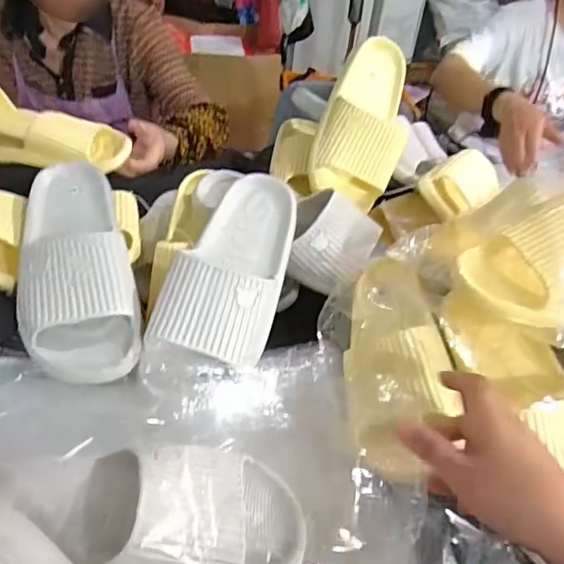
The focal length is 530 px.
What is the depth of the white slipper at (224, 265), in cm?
54.7
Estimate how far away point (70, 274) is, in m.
0.503
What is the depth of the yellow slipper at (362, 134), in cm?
68.3
